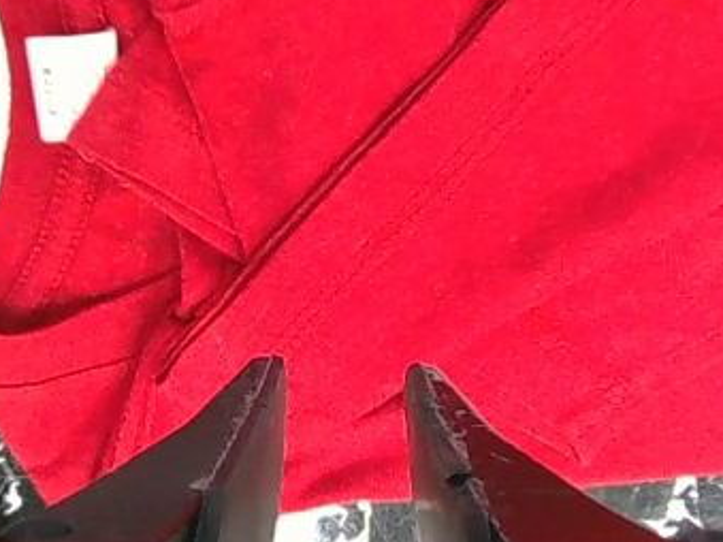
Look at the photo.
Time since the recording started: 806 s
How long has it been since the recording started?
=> 806 s
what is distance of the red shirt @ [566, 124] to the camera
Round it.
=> 0.22 m
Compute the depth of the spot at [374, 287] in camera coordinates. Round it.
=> 0.23 m
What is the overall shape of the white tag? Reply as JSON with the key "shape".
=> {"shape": "rectangular"}
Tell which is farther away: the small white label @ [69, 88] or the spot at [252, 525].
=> the small white label @ [69, 88]
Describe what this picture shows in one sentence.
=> A bright red piece of clothing lies folded on a black and white speckled surface, with two dark gripper fingers reaching in from the bottom.
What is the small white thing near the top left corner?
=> A clothing label
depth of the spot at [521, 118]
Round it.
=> 0.22 m
